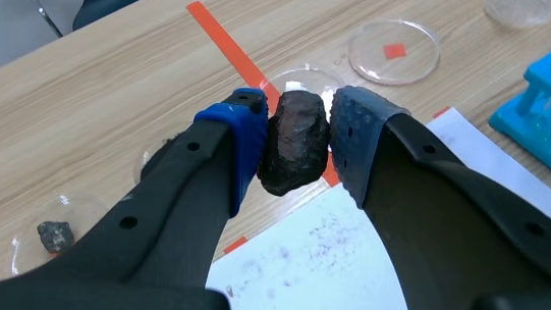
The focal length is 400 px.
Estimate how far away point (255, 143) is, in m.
0.133
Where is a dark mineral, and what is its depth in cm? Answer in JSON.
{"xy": [294, 159], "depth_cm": 13.6}
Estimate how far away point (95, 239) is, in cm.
7.1
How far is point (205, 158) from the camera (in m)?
0.097
